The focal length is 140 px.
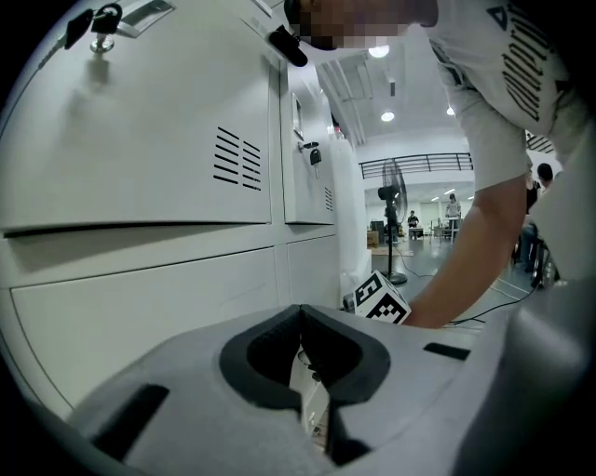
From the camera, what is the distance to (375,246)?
366.6cm

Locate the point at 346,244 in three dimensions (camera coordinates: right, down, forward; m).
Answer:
(0.179, 0.029, 0.490)

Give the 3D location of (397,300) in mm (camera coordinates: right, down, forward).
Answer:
(140, 90, 164)

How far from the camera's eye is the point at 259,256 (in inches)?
6.57

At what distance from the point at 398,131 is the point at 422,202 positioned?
9.672 feet

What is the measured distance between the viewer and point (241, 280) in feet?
0.47

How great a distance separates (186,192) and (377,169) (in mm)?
6442

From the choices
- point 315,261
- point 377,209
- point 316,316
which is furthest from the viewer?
point 377,209

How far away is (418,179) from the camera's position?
13.677 ft

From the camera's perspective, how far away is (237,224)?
0.468 feet

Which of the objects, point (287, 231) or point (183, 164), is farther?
point (287, 231)

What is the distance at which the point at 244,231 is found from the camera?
0.15 m

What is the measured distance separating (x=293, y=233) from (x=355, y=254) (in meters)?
0.35

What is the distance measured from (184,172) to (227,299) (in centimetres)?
12.4

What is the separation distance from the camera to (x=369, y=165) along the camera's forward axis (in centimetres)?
503.3

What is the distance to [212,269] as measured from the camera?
11.6 centimetres

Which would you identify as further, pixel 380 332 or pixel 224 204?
pixel 224 204
